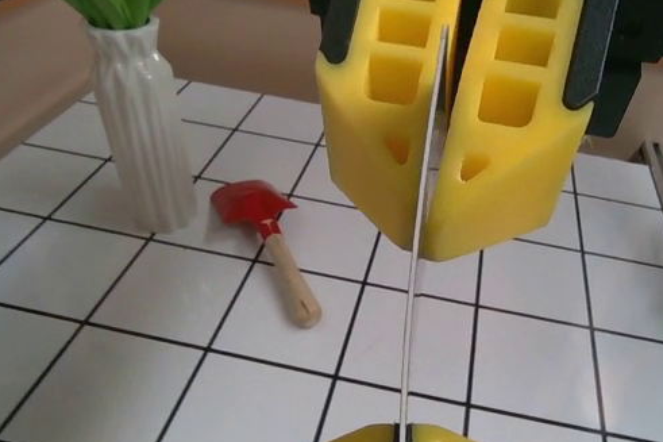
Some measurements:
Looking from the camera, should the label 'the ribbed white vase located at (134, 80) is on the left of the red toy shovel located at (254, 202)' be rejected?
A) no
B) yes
A) no
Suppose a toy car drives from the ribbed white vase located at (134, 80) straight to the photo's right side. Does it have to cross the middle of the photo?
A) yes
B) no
A) yes
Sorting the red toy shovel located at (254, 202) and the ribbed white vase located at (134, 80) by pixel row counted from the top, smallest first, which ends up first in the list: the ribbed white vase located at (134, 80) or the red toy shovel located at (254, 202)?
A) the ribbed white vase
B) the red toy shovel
A) the ribbed white vase
